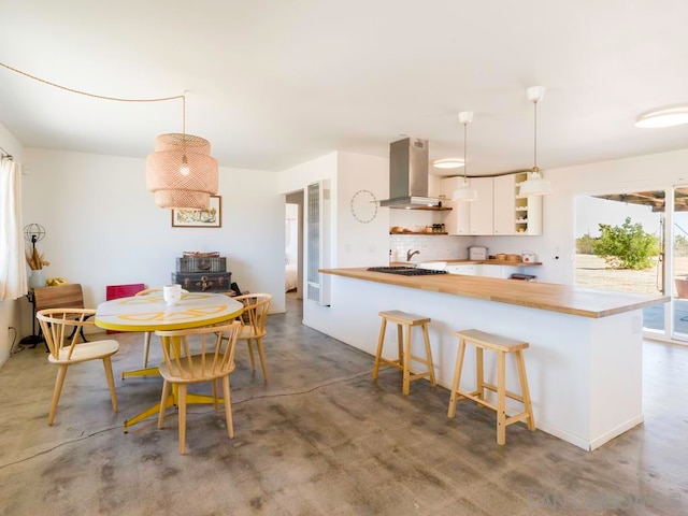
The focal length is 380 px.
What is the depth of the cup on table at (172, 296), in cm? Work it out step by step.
Opposite edges: (172, 284), (172, 305)
Physical size ≈ 17.2 cm
Size in the image = 305 - 284 = 21 px
Distance = focal length × physical size / size in the image = 380 × 17.2 / 21 = 311.2 cm
